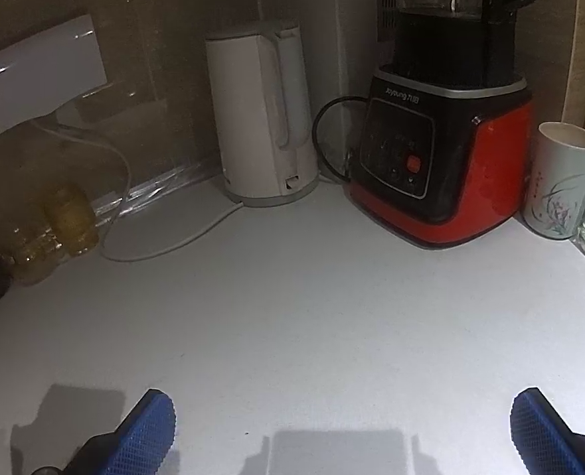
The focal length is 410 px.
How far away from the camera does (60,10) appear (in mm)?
453

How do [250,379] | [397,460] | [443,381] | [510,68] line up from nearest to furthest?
[397,460]
[443,381]
[250,379]
[510,68]

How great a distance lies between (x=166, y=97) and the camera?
0.616 meters

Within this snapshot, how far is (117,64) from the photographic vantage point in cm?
54.3

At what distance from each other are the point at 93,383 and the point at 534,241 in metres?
0.552

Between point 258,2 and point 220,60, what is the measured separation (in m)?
0.213

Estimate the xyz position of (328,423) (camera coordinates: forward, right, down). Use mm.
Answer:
(312, 27, 153)

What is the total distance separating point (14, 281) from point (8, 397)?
0.244 metres

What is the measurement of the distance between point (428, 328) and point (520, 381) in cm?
10.6

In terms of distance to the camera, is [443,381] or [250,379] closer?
[443,381]

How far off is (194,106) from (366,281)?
1.384ft

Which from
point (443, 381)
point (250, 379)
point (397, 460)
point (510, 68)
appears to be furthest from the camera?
point (510, 68)

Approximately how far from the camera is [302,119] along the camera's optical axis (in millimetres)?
480

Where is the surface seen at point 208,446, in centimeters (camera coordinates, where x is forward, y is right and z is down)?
(30.7, -7.5, 17.3)

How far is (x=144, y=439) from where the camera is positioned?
0.091 metres

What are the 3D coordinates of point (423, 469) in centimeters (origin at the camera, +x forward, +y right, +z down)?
(26.5, 9.7, 17.7)

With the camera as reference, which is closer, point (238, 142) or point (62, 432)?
point (62, 432)

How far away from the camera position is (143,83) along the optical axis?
1.911ft

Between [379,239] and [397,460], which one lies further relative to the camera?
[379,239]

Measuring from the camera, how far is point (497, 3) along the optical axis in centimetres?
33.6

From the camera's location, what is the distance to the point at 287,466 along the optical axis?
0.935 ft

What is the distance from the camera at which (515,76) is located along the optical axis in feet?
1.409

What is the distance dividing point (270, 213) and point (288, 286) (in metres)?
0.160
